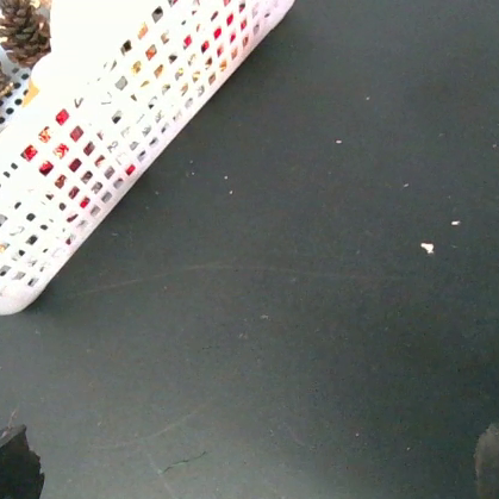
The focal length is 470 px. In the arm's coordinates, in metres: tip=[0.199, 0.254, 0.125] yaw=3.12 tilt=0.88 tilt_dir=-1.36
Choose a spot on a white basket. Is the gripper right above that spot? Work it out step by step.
White basket: at (10, 220)
Spot straight below the gripper: (330, 467)
Gap right in the picture ≈ -0.131 m
Gap up in the picture ≈ 0.103 m
Picture right, in the arm's axes = (cos(yaw), sin(yaw)) = (cos(3.12), sin(3.12)) = (-1.000, 0.022)
Picture up, in the arm's axes = (-sin(yaw), cos(yaw)) = (-0.022, -1.000)
Move = gap right × picture right + gap up × picture up = -0.131 × (-1.000, 0.022) + 0.103 × (-0.022, -1.000) = (0.129, -0.106) m
Target = tip + move = (0.199, 0.254) + (0.129, -0.106) = (0.328, 0.148) m
Length of the move = √(0.129² + (-0.106)²) = 0.167 m
Lined up (within 0.02 m)? 0.167 ≥ 0.02, so no
